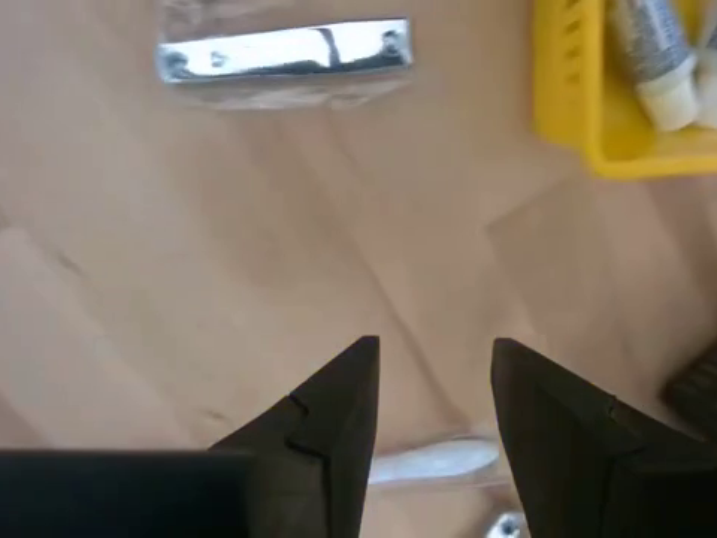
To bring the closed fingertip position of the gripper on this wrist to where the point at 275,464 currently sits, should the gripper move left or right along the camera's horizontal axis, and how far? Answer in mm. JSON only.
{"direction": "left", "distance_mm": 27}

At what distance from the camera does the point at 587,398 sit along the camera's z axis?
0.072 metres

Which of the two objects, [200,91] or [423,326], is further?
[423,326]

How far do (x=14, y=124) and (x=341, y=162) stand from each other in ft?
0.335

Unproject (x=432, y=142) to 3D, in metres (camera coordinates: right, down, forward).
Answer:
(0.027, -0.046, 0.176)

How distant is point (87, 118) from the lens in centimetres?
16.1

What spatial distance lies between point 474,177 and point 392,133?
3.5cm

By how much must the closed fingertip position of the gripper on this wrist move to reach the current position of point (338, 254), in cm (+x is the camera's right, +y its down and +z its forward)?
(-2.7, -2.4, 7.3)

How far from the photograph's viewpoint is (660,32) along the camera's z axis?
147 millimetres

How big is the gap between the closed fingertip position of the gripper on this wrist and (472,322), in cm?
9.0

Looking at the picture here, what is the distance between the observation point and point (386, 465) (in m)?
0.198

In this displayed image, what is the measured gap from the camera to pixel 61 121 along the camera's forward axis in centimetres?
16.1

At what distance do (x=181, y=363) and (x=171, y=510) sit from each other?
0.158m

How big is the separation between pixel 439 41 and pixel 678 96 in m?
0.086

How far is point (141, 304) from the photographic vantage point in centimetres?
17.7

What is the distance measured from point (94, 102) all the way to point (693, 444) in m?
0.179

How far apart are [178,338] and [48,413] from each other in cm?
5.3

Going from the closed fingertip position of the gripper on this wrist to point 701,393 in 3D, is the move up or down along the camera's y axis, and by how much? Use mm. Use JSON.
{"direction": "down", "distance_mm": 33}

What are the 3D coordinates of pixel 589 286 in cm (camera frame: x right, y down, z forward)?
(9.8, 0.7, 19.7)

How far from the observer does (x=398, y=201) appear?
17.9 centimetres

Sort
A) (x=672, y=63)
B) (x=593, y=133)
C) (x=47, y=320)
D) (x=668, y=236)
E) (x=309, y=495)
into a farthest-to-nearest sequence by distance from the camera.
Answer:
(x=668, y=236) → (x=47, y=320) → (x=672, y=63) → (x=593, y=133) → (x=309, y=495)

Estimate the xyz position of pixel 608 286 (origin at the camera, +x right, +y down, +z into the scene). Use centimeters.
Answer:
(10.7, 0.7, 19.8)

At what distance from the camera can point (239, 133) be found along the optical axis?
167 millimetres

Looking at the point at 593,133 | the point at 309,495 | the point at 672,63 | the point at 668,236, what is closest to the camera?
the point at 309,495

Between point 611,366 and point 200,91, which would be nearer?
point 200,91

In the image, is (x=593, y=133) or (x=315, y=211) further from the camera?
(x=315, y=211)

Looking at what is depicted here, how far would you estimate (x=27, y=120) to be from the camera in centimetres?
15.9
